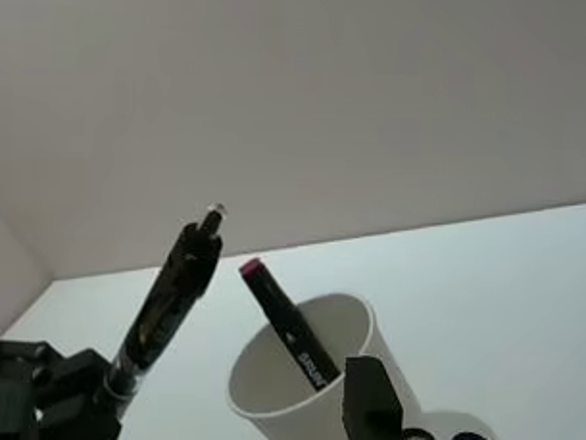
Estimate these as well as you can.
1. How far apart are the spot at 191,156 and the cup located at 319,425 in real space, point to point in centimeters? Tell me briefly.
Around 41.5 cm, point to point.
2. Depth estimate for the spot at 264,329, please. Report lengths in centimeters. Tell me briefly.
Its depth is about 43.8 cm.
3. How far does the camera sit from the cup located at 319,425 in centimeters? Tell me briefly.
It's roughly 37.1 cm from the lens.
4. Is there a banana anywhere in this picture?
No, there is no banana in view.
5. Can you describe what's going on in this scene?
A pale cup stands on a light surface with a dark, red-tipped marker leaning inside it. A black pen-like object with a clear tip is at the left, and dark gripper parts show along the bottom edge. A plain greyish wall fills the background.
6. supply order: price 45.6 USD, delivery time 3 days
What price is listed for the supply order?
The listed price is 45.6 USD.
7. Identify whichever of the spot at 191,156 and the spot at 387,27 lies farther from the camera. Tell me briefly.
I'd go with the spot at 191,156.
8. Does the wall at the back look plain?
Yes, the wall is plain, with no pictures or patterns on it.
